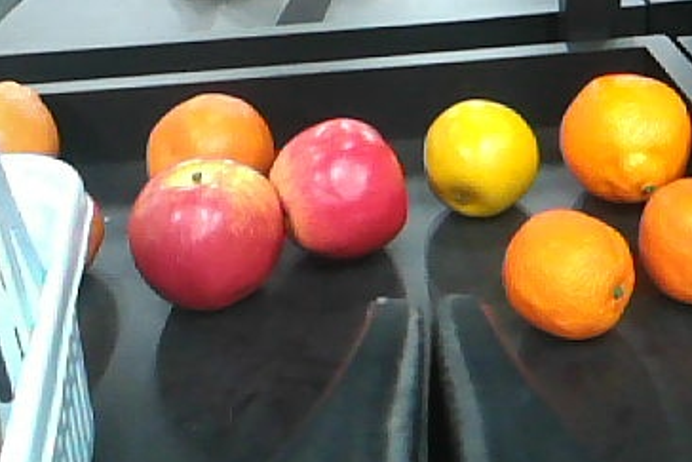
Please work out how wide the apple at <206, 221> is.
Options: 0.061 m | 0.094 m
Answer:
0.094 m
